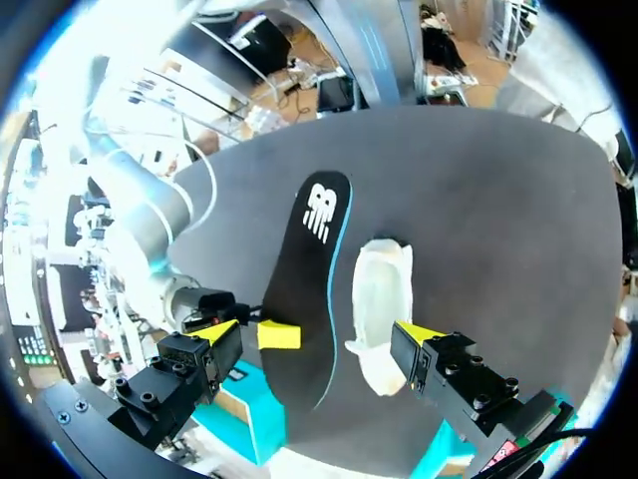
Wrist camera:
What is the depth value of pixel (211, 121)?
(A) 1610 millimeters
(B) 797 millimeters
(A) 1610 millimeters
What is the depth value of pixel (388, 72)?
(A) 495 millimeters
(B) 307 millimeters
(A) 495 millimeters
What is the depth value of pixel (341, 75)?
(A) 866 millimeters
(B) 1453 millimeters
(A) 866 millimeters
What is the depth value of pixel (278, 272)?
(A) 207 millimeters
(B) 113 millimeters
(A) 207 millimeters
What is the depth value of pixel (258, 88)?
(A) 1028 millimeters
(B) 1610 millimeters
(B) 1610 millimeters
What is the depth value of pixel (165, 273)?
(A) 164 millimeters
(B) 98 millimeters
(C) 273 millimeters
(C) 273 millimeters
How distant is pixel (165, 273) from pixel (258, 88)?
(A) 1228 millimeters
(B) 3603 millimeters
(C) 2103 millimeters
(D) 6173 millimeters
(C) 2103 millimeters
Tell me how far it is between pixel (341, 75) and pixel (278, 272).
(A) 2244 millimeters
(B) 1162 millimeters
(B) 1162 millimeters
